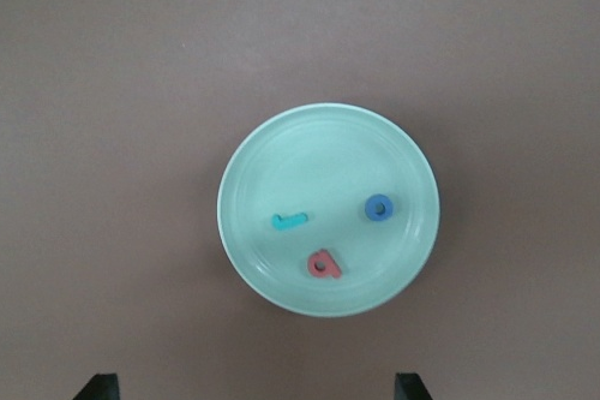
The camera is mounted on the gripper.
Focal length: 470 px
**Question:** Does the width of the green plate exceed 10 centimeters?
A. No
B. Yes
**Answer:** B

